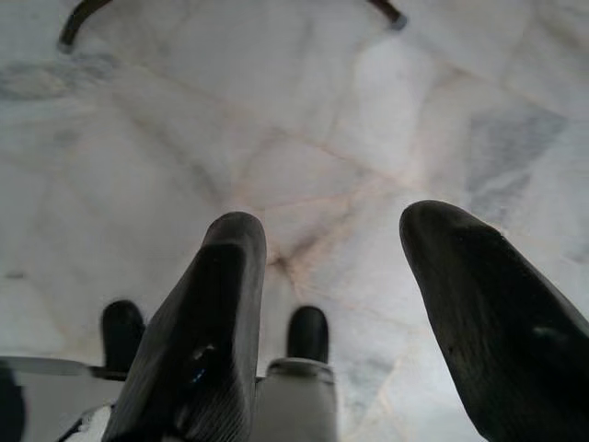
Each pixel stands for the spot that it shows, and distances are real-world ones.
Q: What is the distance between pixel <306, 319> and pixel <438, 133>, measured point to point?
A: 40.7 centimetres
Q: How far into the scene is pixel <470, 184>, counting from the camera?
A: 66.8 centimetres
Q: how far pixel <347, 126> from pixel <142, 19>
A: 45.7 centimetres
Q: For this image, determine the depth of pixel <530, 230>.
A: 66.1 centimetres
Q: So how far away from us is pixel <306, 319> in this picture?
A: 63.4 centimetres
Q: What's the camera's distance to pixel <142, 19>?
A: 73.5 centimetres
